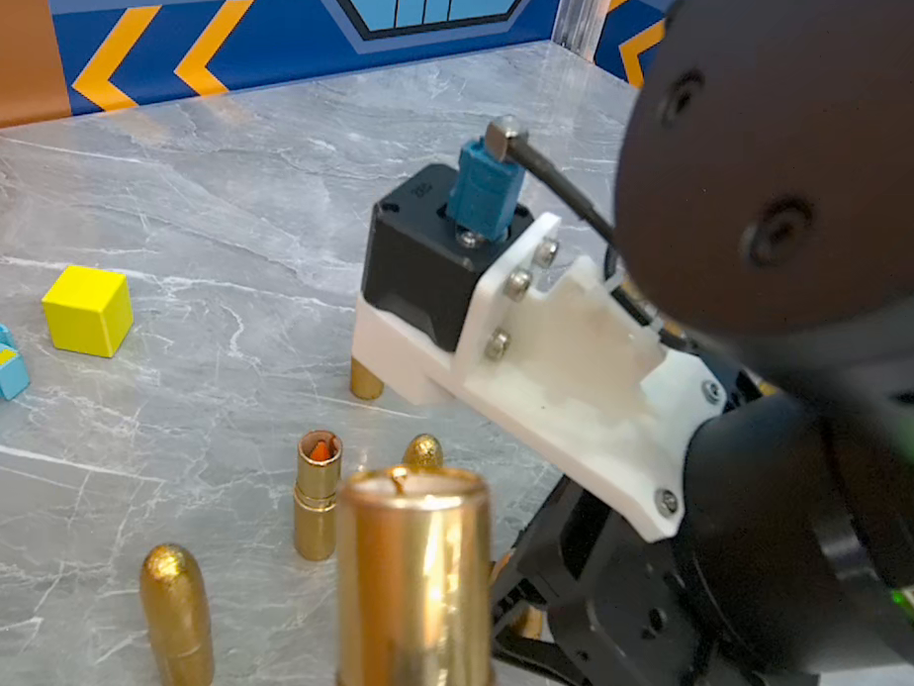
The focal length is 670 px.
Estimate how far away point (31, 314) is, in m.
0.350
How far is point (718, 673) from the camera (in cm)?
14.4
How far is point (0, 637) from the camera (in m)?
0.240
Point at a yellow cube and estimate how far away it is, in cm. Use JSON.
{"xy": [86, 303], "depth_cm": 31.9}
